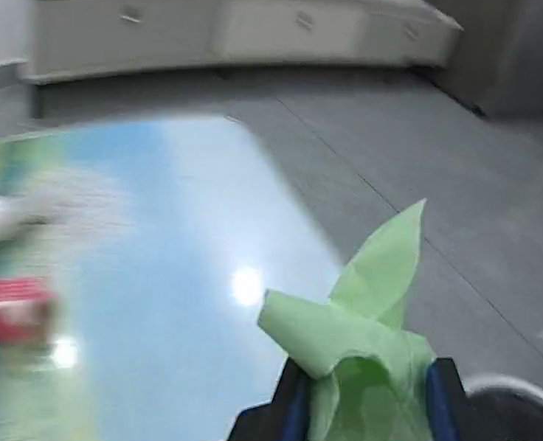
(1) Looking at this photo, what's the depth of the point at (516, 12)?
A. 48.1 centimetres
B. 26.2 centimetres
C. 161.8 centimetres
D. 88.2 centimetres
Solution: C
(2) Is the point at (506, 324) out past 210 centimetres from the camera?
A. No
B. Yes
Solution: A
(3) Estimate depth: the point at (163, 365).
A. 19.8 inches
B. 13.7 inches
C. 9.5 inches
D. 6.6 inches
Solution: C
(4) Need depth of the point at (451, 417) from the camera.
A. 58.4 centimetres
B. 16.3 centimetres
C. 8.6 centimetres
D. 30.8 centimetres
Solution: C
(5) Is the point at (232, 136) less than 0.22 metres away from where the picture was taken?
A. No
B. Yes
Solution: A
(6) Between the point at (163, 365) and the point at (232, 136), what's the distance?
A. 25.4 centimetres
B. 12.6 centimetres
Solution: A
